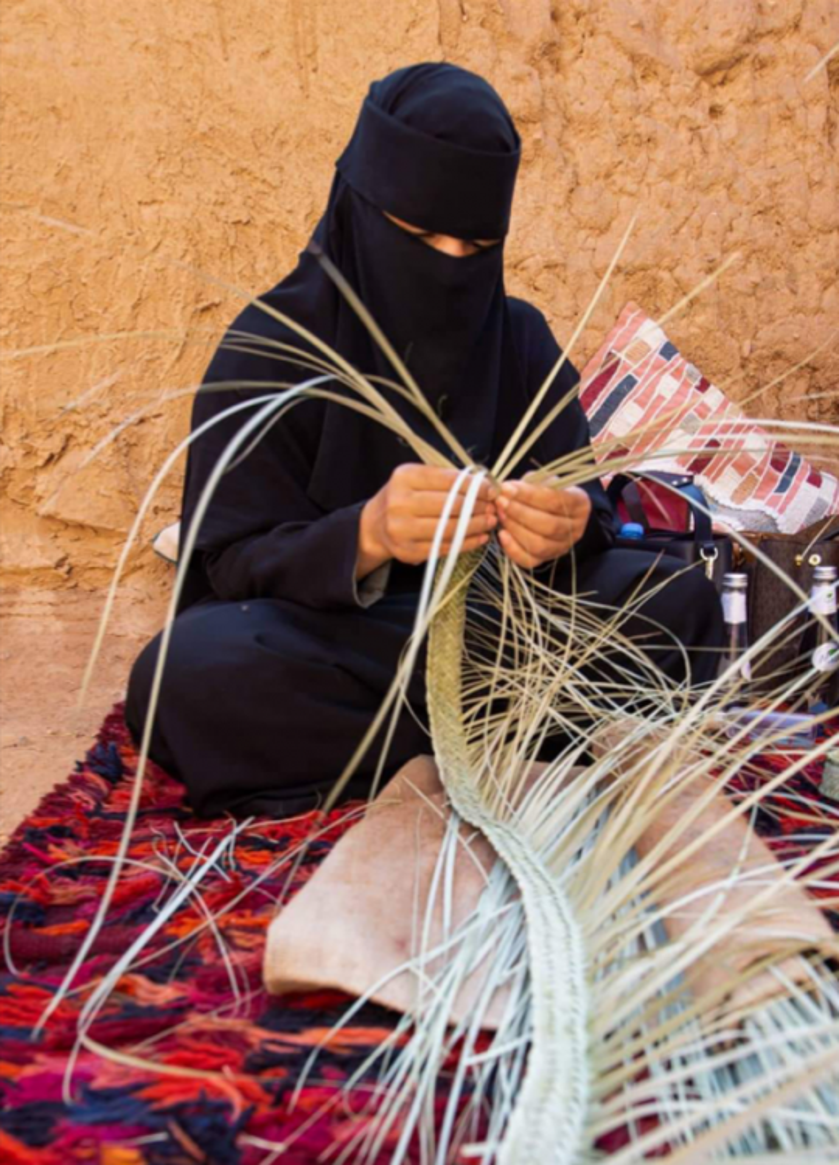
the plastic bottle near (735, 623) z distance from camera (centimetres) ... 201.1
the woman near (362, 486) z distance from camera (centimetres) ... 173.7
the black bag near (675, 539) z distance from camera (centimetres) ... 223.2
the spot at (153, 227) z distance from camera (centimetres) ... 254.5
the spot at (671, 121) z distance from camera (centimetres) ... 282.0
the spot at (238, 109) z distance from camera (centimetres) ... 255.8
